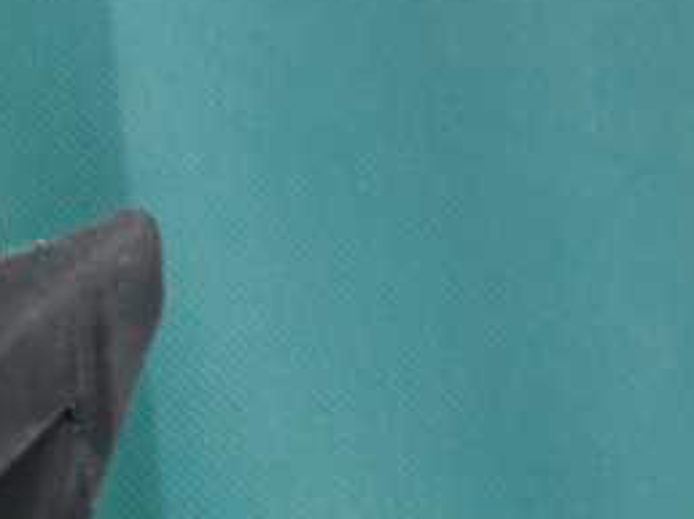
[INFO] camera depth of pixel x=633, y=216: 264 millimetres
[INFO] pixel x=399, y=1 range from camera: 270 millimetres
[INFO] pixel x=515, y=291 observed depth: 265 millimetres
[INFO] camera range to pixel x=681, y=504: 260 millimetres
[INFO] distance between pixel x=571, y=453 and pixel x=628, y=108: 54 millimetres
